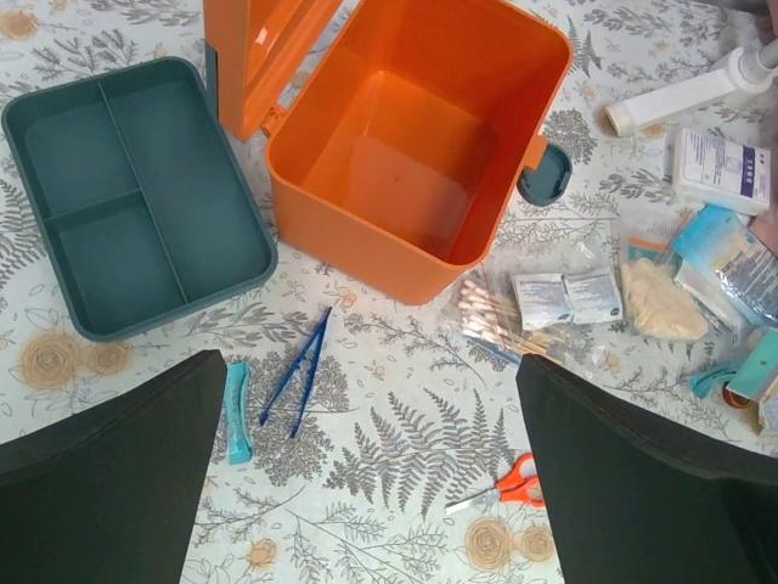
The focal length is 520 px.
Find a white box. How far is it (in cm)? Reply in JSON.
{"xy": [722, 170], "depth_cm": 51.2}
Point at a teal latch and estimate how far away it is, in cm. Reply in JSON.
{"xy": [546, 174], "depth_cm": 37.4}
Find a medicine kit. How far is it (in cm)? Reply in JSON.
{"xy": [410, 158], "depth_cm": 48.3}
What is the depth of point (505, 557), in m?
0.408
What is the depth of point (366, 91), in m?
0.492
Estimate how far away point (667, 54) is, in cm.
57.3
